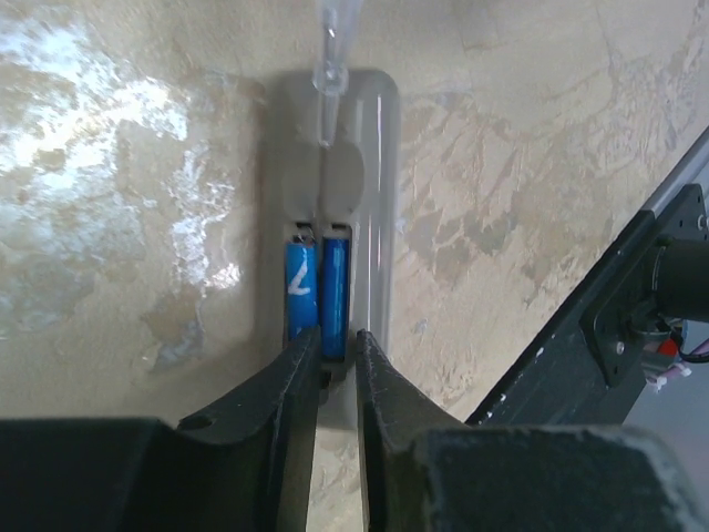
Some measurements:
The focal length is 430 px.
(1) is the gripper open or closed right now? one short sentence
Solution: The gripper is partly open, with a gap between its two fingers.
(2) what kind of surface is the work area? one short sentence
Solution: It's a tan, mottled, stone-look tabletop with a shiny finish.
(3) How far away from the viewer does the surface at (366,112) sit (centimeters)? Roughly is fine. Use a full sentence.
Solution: The surface at (366,112) has a depth from the camera of 14 cm.
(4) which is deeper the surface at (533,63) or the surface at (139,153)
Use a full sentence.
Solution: Between the surface at (533,63) and the surface at (139,153), the object deeper in the scene is the surface at (533,63).
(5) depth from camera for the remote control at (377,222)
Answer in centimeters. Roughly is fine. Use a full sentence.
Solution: The camera is separated from the remote control at (377,222) by 14 cm.
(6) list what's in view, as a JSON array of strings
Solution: ["grey handheld device with an open battery compartment", "two blue batteries", "clear tapered object", "black gripper fingers", "black mounting hardware", "tabletop"]
